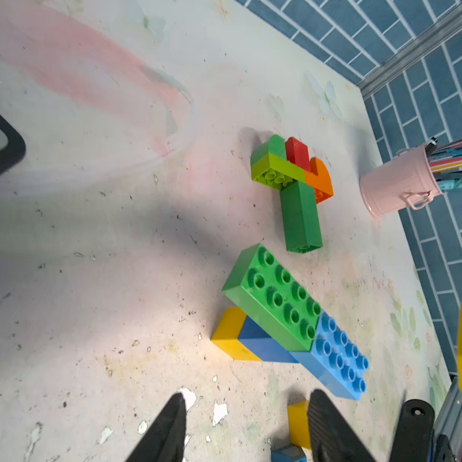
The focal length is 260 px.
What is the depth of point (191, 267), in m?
0.235
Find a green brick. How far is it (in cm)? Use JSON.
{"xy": [262, 289], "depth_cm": 14.8}
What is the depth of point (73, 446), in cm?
15.4
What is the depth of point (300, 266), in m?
0.337
